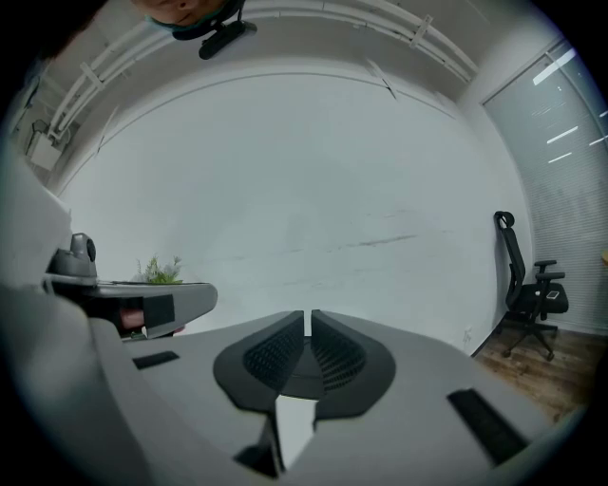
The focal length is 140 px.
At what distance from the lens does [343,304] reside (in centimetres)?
47.0

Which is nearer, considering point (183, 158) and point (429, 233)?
point (183, 158)

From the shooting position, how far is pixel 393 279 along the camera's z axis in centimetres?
50.0

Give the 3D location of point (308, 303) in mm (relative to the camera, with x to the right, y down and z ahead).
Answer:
(6, 208, 459)

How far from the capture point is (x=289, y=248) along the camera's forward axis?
470mm

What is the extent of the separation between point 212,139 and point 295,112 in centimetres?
39.5

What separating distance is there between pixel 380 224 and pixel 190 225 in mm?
711

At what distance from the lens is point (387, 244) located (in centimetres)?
51.1

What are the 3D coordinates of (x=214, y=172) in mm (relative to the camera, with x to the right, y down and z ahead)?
(-356, -266, 467)

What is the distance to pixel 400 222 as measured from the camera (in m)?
0.528

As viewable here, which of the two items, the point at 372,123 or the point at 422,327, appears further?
the point at 372,123

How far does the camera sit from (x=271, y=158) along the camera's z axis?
49.6 cm

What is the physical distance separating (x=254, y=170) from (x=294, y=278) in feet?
1.366

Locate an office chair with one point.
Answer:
(527, 284)

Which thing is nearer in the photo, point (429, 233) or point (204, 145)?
point (204, 145)

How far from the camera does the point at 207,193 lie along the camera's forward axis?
0.457m

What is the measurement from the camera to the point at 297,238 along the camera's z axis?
47.7cm

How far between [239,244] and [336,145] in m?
0.547
